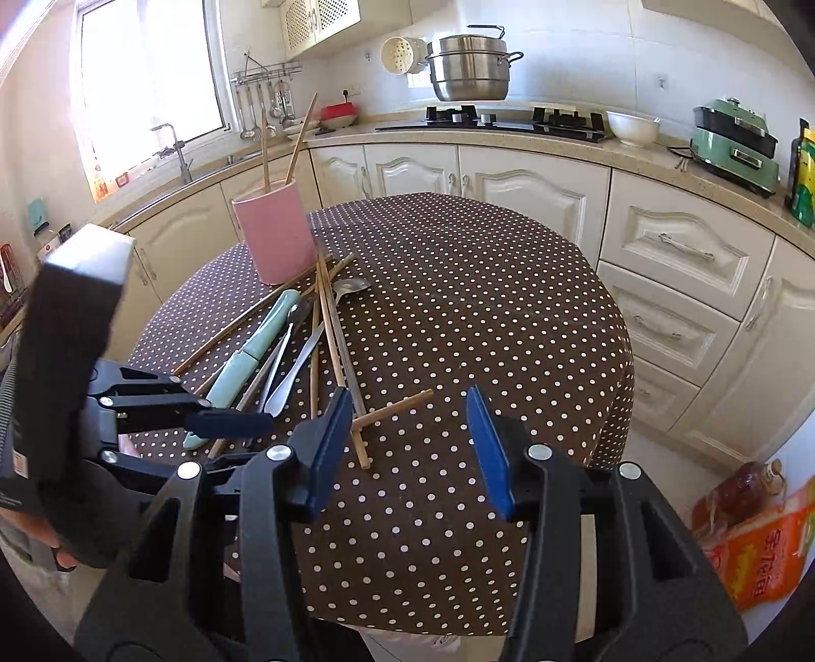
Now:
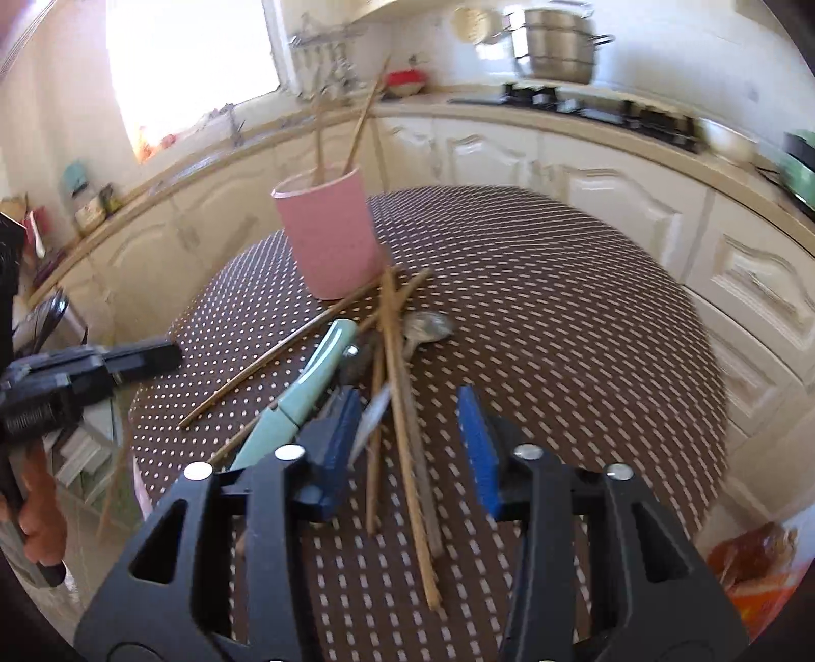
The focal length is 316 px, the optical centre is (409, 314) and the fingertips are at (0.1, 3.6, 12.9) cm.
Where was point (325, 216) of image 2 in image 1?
[272, 215]
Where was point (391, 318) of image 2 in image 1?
[324, 283]
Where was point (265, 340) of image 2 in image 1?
[229, 317]
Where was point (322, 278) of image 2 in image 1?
[271, 267]
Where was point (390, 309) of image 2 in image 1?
[323, 278]
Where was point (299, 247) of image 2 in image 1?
[253, 242]
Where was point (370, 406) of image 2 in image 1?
[310, 338]
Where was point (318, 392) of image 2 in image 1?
[271, 337]
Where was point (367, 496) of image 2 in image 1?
[310, 397]
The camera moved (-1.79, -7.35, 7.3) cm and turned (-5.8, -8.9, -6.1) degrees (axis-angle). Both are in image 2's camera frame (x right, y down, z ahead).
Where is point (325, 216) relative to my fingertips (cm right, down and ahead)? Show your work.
Same point in image 1: (272, 215)
Lens distortion: too large to triangulate
Depth by eye ≈ 24.8 cm
Right of the camera ≈ -7.1 cm
Down from the camera ≈ -8.1 cm
From the fingertips = (right, down, depth) − fingertips = (-7.1, -8.1, 24.8) − (0.1, 3.6, 12.9) = (-7.2, -11.7, 11.9) cm
Is that point where the fingertips would close? no
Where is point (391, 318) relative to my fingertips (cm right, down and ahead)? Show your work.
Same point in image 1: (324, 283)
Lens distortion: small
Corrected for the turn = (324, 283) rotated by (5.8, 8.9, 6.1) degrees = (379, 245)
Disparity in y = 245 − 318 = -73 px
Pixels from centre = 245 − 314 = -69 px
Depth = (focal length × move down − pixels from centre × move ahead) / disparity = (316 × (-7.35) − (-69) × 7.3) / (-73) = (-2322.6 − (-503.7)) / (-73) = -1818.9 / (-73) = 24.9 cm
Right of the camera = (x − centre x) × depth / focal length = (391 − 409) × 24.9 / 316 = -1.4 cm
Down from the camera = (y − centre y) × depth / focal length = (318 − 314) × 24.9 / 316 = 0.3 cm
From the fingertips = (right, down, depth) − fingertips = (-1.4, 0.3, 24.9) − (0.1, 3.6, 12.9) = (-1.5, -3.3, 12.0) cm
Is that point where the fingertips would close? no
